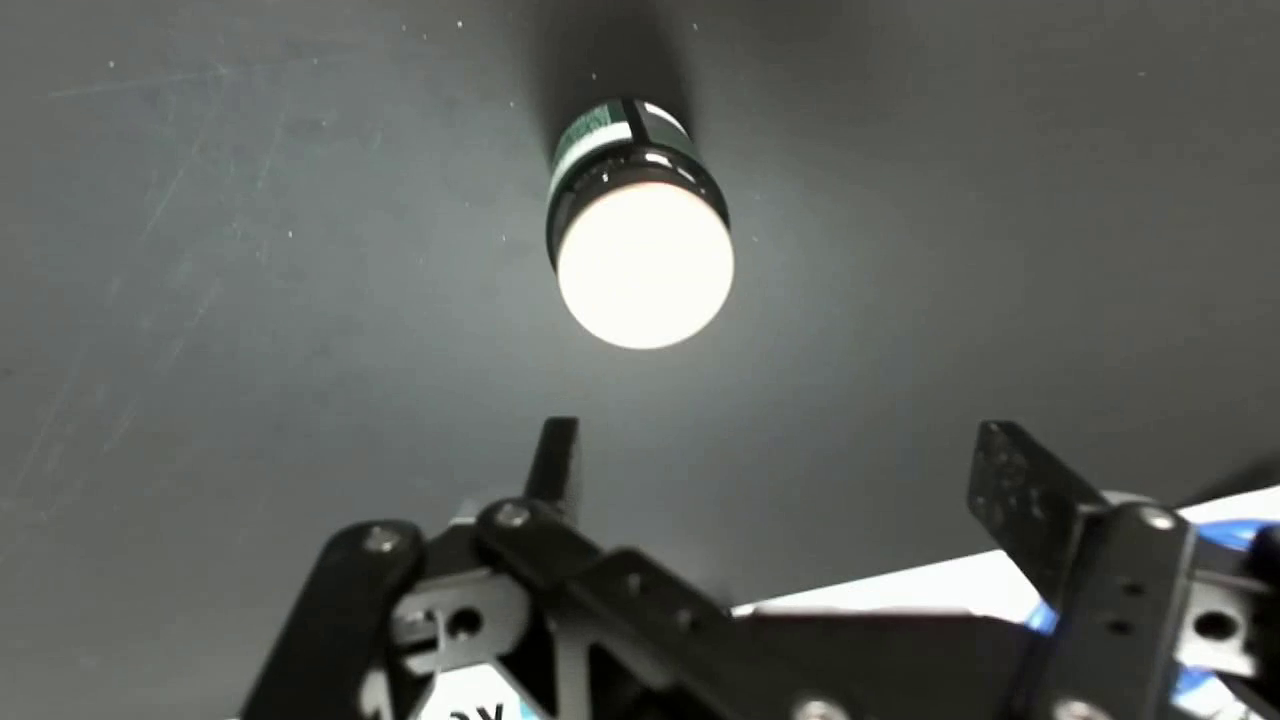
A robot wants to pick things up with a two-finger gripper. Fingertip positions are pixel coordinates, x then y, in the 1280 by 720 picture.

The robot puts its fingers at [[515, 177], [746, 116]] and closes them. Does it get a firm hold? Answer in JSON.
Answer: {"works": false, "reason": "slips"}

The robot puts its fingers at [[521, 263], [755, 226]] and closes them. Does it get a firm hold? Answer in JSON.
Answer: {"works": true}

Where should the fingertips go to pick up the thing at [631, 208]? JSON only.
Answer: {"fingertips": [[529, 259], [749, 204]]}

